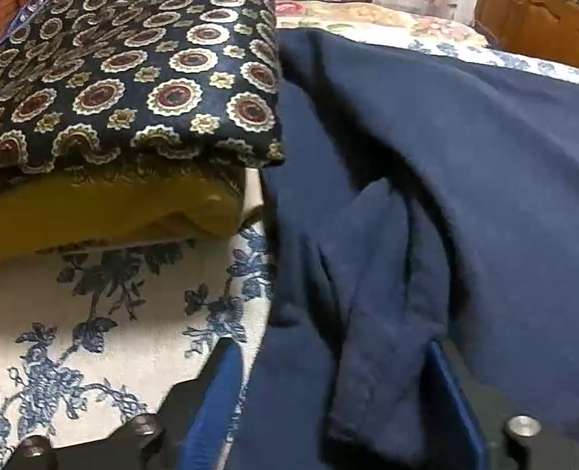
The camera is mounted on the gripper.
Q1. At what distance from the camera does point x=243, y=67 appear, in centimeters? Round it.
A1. Maybe 12 centimeters.

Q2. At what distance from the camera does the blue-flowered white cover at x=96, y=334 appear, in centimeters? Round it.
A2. Maybe 13 centimeters.

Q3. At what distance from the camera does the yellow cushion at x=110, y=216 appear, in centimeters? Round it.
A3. Maybe 12 centimeters.

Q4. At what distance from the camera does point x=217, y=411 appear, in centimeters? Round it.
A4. Maybe 9 centimeters.

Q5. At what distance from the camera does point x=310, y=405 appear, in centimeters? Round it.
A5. Maybe 11 centimeters.

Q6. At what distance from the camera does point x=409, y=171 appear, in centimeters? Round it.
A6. Maybe 15 centimeters.

